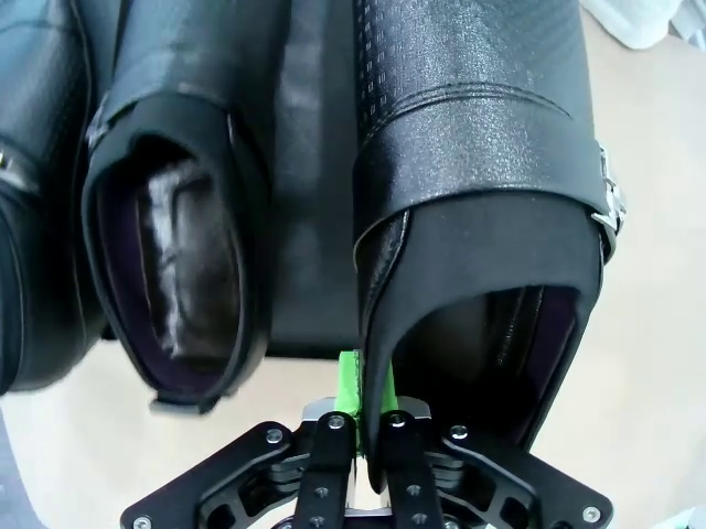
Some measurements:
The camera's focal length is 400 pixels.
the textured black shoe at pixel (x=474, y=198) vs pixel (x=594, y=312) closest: the textured black shoe at pixel (x=474, y=198)
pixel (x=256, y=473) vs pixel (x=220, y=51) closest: pixel (x=256, y=473)
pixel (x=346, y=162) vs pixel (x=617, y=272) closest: pixel (x=346, y=162)
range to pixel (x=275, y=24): 15 centimetres
